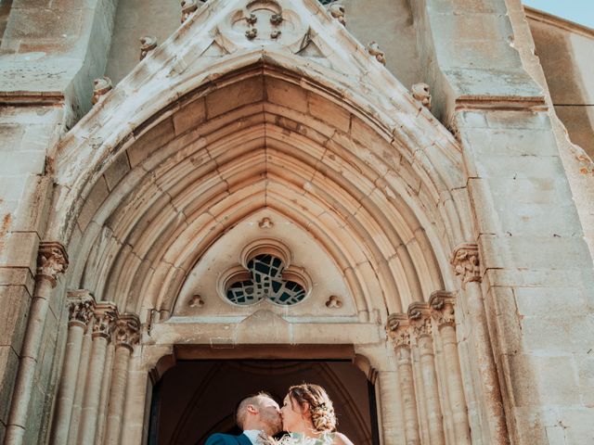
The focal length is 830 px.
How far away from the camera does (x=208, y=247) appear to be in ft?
29.4

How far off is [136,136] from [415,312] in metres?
3.13

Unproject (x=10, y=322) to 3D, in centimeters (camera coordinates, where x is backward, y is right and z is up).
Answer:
(-635, -218, -76)

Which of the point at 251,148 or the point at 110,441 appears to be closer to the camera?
the point at 110,441

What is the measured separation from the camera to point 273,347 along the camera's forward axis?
8133mm

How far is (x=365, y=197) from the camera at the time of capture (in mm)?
8641

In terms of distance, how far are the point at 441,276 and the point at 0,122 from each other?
14.2ft

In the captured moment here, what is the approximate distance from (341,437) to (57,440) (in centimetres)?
294

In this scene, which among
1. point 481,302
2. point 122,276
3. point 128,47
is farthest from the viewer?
point 128,47

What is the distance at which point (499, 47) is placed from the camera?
8.63 m

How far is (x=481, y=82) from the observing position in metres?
8.18

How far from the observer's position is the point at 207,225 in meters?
8.97

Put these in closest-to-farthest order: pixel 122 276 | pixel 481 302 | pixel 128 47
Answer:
1. pixel 481 302
2. pixel 122 276
3. pixel 128 47

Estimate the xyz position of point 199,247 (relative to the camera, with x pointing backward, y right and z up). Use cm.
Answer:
(-886, -104, -26)

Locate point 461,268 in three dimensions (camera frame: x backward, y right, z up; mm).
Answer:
(-7047, 1391, -388)

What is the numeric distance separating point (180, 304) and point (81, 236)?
1.36 metres

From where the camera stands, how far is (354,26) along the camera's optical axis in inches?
402

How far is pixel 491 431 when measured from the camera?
6.19 metres

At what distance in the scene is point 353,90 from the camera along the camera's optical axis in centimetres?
823

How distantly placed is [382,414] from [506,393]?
173 cm

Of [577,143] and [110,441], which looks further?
[577,143]

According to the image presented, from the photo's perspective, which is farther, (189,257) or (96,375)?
(189,257)

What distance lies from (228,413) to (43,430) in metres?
6.93
